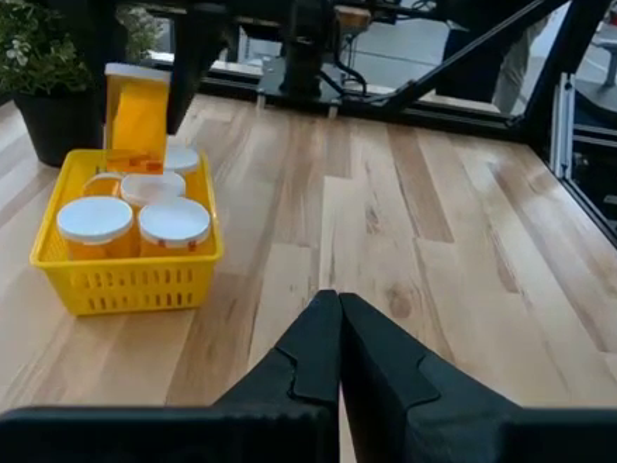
Between point (319, 246) and the yellow basket at (131, 282), how far is it (cm)? 17.5cm
distance camera the yellow basket at (131, 282)
(in cm) 28.9cm
How far is point (180, 55) from point (252, 197) (cm)? 19.7cm
What is the depth value of point (449, 237) (cm)? 45.6cm
